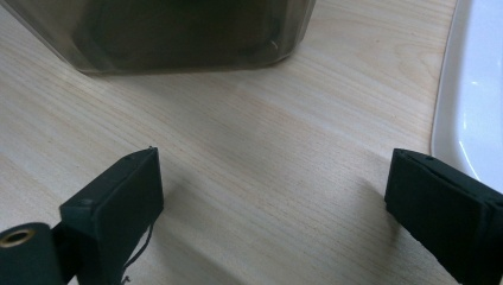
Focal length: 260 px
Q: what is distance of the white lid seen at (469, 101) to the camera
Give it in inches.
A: About 4.7 in.
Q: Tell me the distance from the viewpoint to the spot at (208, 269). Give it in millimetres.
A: Looks like 91 mm.
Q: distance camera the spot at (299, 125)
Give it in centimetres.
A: The camera is 11.8 cm from the spot at (299, 125).
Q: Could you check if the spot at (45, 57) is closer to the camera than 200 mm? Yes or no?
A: yes
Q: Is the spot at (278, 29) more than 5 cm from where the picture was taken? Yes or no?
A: yes
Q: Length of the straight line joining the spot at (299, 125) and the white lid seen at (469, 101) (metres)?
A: That's roughly 0.081 m.
